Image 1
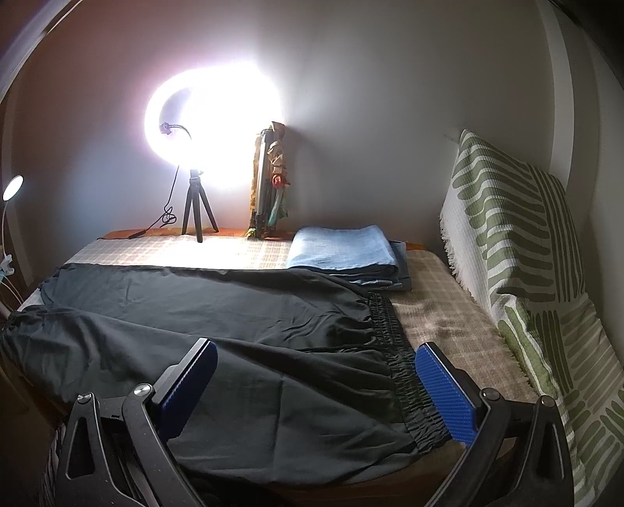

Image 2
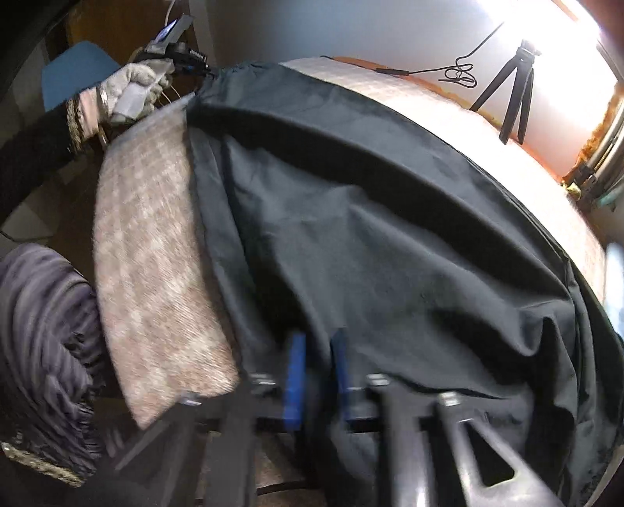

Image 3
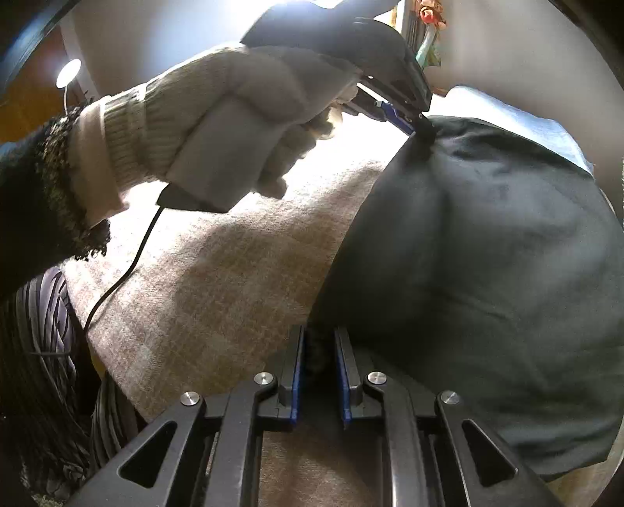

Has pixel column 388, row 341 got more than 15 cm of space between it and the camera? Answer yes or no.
no
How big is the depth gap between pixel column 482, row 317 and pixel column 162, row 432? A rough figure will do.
about 6 cm
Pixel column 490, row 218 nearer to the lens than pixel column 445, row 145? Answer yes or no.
yes
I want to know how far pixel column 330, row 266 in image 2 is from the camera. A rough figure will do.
about 13 cm
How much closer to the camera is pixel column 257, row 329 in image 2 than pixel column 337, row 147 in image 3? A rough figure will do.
9 cm
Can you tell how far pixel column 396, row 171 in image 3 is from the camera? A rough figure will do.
about 16 cm
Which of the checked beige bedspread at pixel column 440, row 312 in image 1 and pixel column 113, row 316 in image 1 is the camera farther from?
the checked beige bedspread at pixel column 440, row 312 in image 1
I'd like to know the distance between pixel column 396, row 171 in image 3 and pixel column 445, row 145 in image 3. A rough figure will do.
about 7 cm
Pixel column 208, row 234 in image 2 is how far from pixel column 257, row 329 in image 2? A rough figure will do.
about 7 cm
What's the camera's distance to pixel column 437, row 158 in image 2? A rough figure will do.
about 18 cm
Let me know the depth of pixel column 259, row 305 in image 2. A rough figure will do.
about 13 cm
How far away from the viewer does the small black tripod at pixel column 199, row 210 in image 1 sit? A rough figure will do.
about 60 cm
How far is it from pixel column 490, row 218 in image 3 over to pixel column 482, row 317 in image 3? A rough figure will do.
about 7 cm
